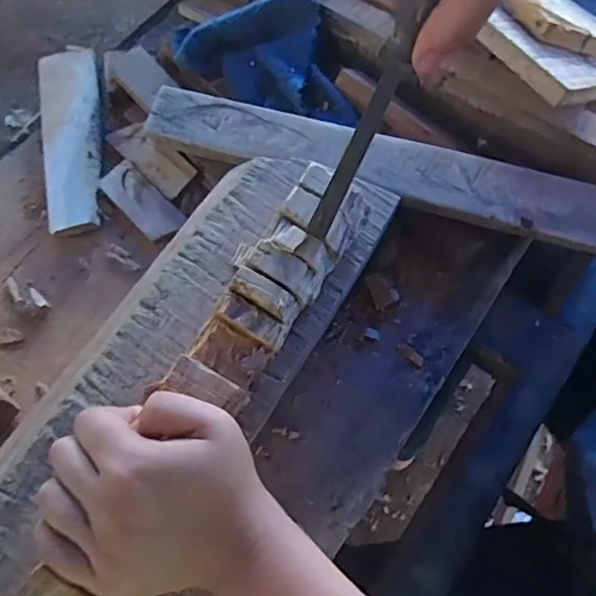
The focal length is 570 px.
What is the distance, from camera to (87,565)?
27.2 centimetres

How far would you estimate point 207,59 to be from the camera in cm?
51.3

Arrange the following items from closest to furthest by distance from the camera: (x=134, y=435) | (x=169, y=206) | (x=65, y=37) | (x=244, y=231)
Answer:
(x=134, y=435) < (x=244, y=231) < (x=169, y=206) < (x=65, y=37)

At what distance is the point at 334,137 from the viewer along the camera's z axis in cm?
44.6

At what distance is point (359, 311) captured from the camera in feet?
1.496

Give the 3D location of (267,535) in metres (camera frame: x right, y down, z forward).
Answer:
(-0.016, 0.123, 0.296)

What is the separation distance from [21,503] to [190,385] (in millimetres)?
118

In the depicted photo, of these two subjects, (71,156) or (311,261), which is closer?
(311,261)

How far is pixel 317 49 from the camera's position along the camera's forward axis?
0.501m

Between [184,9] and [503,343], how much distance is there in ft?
1.418

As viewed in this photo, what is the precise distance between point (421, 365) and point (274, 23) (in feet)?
1.042

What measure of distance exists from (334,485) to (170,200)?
0.265 m

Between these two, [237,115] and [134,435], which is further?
[237,115]

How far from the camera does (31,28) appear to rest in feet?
4.878

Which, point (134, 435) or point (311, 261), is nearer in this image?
point (134, 435)

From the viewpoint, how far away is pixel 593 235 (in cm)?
41.5

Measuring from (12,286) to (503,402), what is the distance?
0.407m

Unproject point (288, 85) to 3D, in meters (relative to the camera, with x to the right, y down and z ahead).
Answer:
(-0.008, -0.179, 0.481)

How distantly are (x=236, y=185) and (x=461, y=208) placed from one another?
0.552 ft

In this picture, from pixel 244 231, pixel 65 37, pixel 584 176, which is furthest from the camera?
pixel 65 37

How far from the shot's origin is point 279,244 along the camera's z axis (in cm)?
34.7

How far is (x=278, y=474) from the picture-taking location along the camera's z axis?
41.4 centimetres

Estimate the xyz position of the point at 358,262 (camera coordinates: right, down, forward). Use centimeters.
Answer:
(4.1, -2.4, 38.9)
